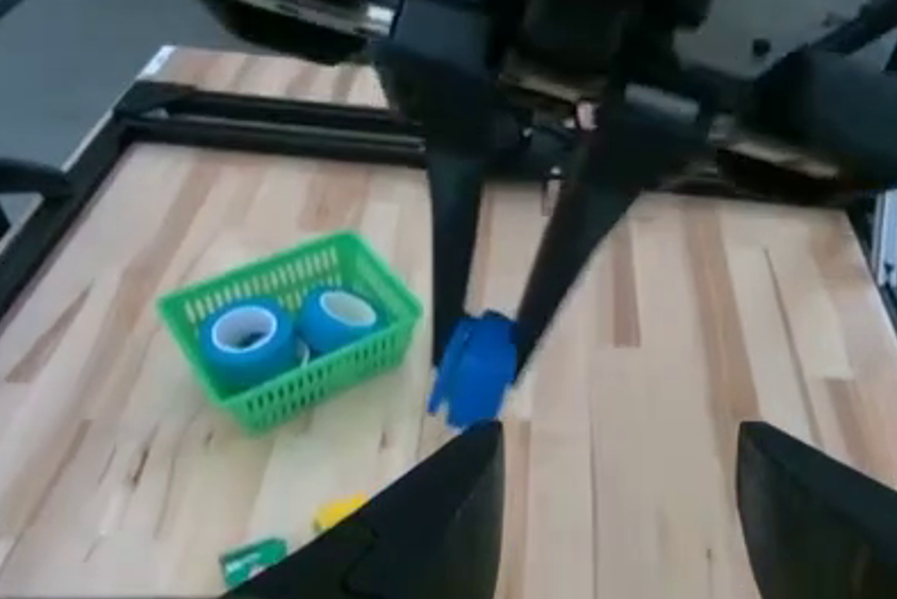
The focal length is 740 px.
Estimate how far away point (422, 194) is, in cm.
70.9
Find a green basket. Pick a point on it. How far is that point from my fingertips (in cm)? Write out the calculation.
Where the fingertips would meet: pixel (626, 452), depth ≈ 11.0 cm
Green basket: pixel (333, 260), depth ≈ 57.8 cm
Ahead = object depth - fingertip depth = 57.8 - 11.0 = 46.8 cm
Right of the fingertips ≈ -18.6 cm
Down from the fingertips ≈ -6.8 cm
Distance = √(ahead² + right² + down²) = √(46.8² + (-18.6)² + (-6.8)²) = 50.8 cm
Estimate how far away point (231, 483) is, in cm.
48.0
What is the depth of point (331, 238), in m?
0.57
